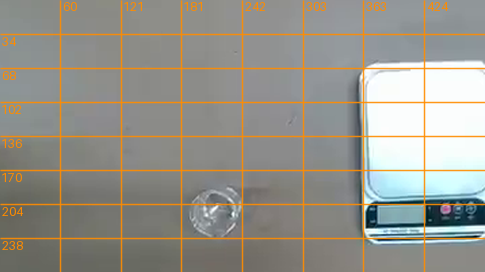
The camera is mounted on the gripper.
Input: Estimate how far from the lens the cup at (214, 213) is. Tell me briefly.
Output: About 61.7 cm from the camera.
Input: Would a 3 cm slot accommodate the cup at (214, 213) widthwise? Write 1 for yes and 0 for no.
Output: 0
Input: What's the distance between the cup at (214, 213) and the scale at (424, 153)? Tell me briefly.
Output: Approximately 25.1 cm.
